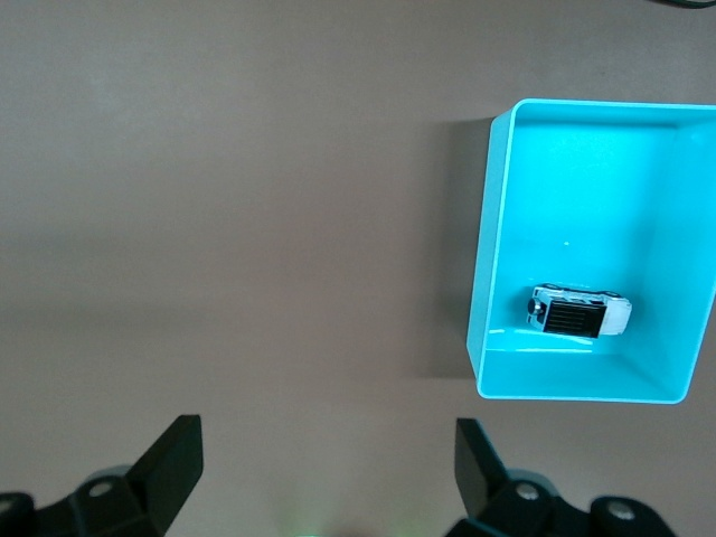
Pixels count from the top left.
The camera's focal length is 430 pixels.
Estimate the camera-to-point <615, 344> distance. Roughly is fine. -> 55 cm
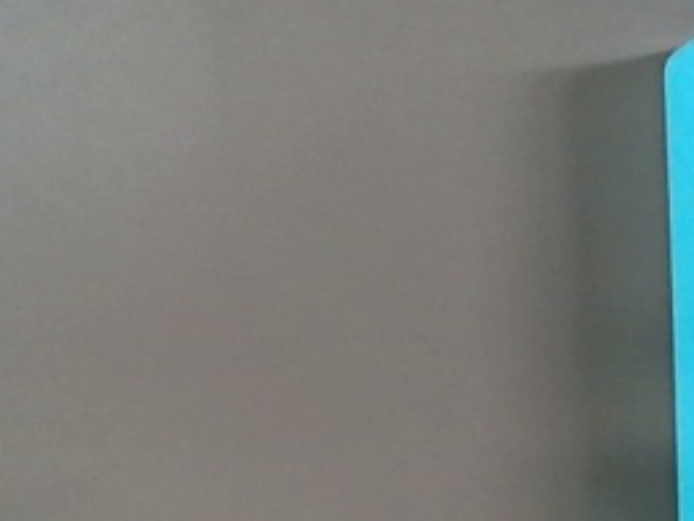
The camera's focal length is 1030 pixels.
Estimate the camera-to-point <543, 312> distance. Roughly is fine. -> 53 cm
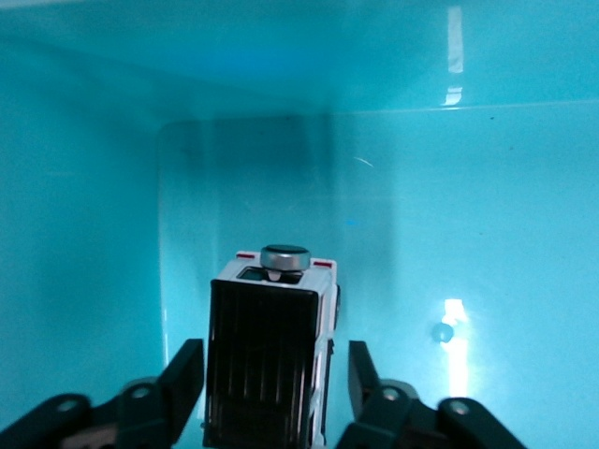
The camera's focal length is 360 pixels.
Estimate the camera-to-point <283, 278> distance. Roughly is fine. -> 14 cm
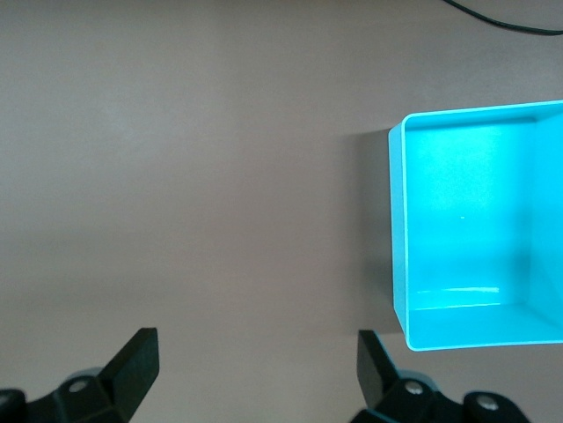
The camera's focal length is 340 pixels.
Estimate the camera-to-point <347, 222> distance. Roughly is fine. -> 53 cm
